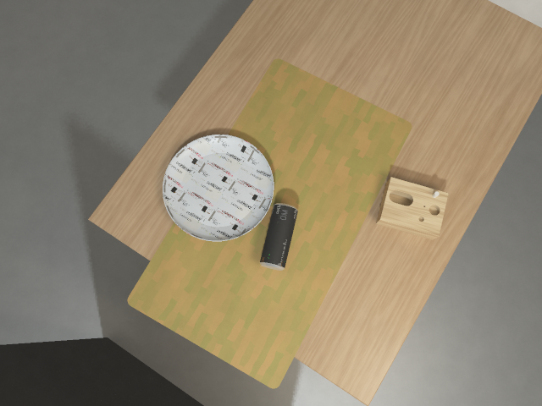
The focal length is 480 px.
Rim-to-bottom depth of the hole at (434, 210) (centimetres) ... 1.5 cm
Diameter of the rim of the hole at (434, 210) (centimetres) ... 2.3 cm
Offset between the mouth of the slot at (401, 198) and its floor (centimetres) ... 3.0 cm
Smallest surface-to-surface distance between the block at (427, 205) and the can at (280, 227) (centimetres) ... 17.1 cm
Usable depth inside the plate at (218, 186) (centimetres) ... 2.1 cm
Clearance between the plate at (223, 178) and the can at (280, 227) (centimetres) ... 0.7 cm
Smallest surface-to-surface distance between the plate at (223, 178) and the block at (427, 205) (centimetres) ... 22.9 cm
